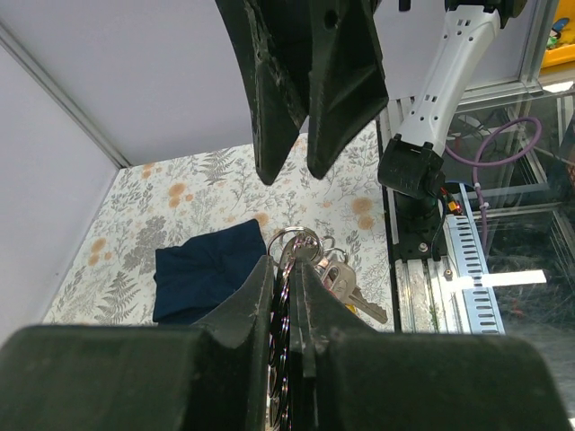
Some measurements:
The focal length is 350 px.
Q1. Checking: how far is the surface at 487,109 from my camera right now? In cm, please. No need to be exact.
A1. 70 centimeters

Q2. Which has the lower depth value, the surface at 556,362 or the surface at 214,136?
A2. The surface at 556,362

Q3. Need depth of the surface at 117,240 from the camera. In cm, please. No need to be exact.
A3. 80 centimeters

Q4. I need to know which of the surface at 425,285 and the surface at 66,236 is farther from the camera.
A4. The surface at 66,236

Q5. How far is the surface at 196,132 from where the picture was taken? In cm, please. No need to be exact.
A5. 92 centimeters

